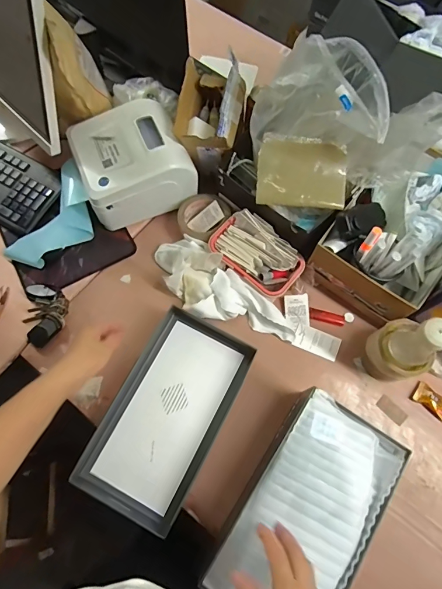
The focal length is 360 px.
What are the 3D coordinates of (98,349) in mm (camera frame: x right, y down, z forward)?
(-171, 77, 507)

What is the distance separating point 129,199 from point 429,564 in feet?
2.43

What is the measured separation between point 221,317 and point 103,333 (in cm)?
20.6

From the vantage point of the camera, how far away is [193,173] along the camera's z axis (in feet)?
2.18

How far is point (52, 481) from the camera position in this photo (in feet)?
3.70

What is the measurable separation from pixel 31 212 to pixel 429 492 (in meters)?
0.85

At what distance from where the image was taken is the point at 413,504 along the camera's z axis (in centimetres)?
56.9

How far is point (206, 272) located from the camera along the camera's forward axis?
658 millimetres

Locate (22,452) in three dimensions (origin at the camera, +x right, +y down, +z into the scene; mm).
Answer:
(-230, 183, 421)

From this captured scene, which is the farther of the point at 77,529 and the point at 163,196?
the point at 77,529

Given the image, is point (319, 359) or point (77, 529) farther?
point (77, 529)

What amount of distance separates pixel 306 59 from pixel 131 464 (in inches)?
26.32

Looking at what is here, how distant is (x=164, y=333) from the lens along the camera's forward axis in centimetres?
62.6

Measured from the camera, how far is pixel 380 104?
0.49m

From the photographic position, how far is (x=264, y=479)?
498mm

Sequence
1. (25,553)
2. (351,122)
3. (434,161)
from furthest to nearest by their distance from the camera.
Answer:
(25,553) > (434,161) > (351,122)

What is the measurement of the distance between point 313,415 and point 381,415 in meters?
0.17

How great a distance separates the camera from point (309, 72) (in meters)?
0.51

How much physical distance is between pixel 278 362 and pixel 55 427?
2.898 feet

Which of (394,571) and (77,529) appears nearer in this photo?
(394,571)

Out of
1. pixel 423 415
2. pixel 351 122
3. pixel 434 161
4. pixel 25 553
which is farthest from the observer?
pixel 25 553

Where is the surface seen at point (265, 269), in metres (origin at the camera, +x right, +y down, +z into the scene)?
(0.081, -0.044, 0.654)

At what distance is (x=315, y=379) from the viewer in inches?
25.15
